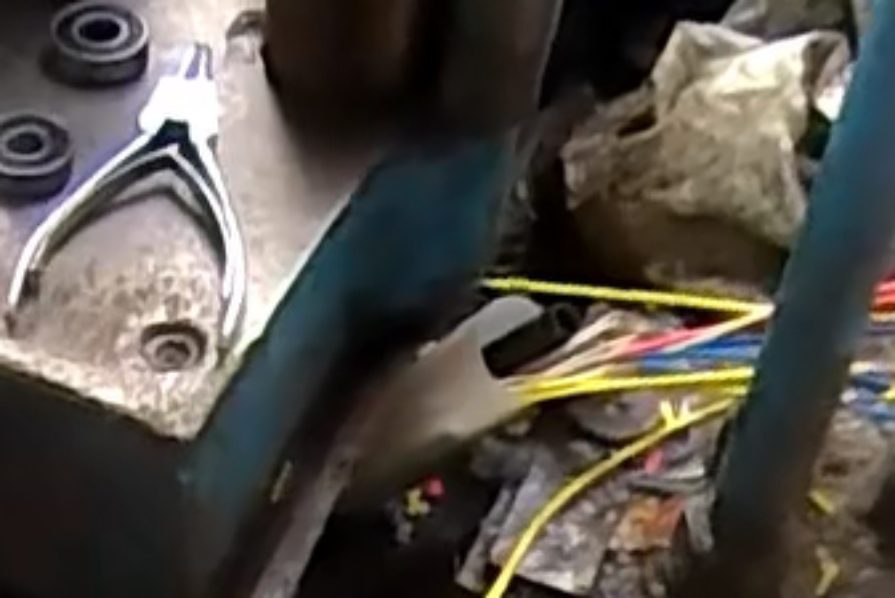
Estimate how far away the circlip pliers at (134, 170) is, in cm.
52.6
